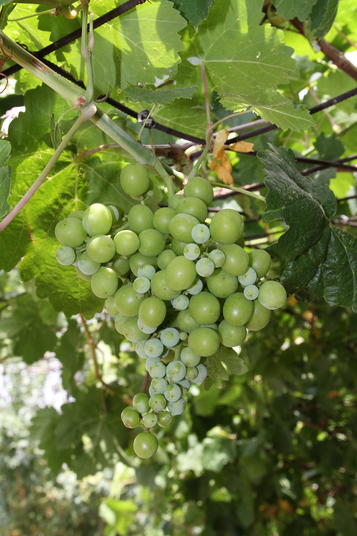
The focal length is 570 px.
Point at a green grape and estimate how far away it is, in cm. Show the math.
Position in the image: (134, 179)
Edge pixels: (131, 164), (137, 195)
Span in pixels = sqrt((137 - 131)^2 + (195 - 164)^2) = 32 px
True span: about 2.0 cm
Depth = focal length * true span / span in pixels = 570 * 2.0 / 32 = 35.6 cm
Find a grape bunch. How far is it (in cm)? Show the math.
Position in the image: (170, 288)
Edge pixels: (140, 166), (183, 410)
Span in pixels = sqrt((183 - 140)^2 + (410 - 166)^2) = 248 px
True span: about 15.1 cm
Depth = focal length * true span / span in pixels = 570 * 15.1 / 248 = 34.7 cm
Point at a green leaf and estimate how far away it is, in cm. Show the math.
Position in the image: (270, 109)
Edge pixels: (220, 95), (313, 120)
Span in pixels = sqrt((313 - 220)^2 + (120 - 95)^2) = 96 px
True span: about 6.8 cm
Depth = focal length * true span / span in pixels = 570 * 6.8 / 96 = 40.4 cm
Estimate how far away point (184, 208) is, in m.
0.34
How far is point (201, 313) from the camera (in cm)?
33.1
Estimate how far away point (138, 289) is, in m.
0.34
